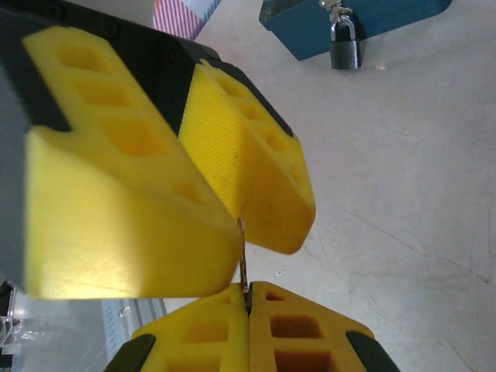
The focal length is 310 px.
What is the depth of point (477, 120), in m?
0.22
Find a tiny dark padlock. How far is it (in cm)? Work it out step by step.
Pixel: (345, 52)
Edge pixels: (329, 44), (358, 41)
Size in pixels = √((358 − 329)² + (44 − 41)²) = 29 px
Physical size ≈ 2.8 cm
Distance from the camera = focal length × physical size / size in pixels = 310 × 2.8 / 29 = 29.9 cm
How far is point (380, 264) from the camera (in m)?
0.24
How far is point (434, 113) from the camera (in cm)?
24.7
